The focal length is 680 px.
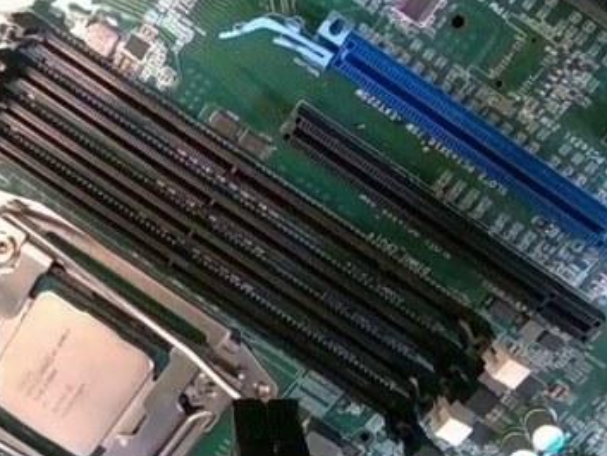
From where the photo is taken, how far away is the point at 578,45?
0.524 feet

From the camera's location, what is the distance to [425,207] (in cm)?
16.2

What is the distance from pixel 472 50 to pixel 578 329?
0.07 m

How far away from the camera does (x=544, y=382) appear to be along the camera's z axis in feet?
0.61

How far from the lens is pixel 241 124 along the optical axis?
6.56 inches

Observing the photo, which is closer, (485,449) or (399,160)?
(399,160)

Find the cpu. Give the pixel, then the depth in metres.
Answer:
(62,374), 0.182 metres

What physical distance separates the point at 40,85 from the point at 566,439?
16.6 centimetres

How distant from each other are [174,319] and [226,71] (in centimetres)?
6.7

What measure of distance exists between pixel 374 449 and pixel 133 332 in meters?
0.07

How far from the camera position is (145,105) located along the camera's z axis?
0.16 meters

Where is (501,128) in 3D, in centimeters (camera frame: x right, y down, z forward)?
(4.6, -2.3, 16.5)

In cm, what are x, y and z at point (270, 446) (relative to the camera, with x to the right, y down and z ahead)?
(-0.6, 4.0, 12.5)

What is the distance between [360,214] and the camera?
0.17 metres

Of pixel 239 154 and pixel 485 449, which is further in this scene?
pixel 485 449

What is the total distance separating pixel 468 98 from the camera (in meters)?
0.16

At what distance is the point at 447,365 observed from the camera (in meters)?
0.17

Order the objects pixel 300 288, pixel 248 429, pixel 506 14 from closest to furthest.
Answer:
pixel 248 429
pixel 506 14
pixel 300 288
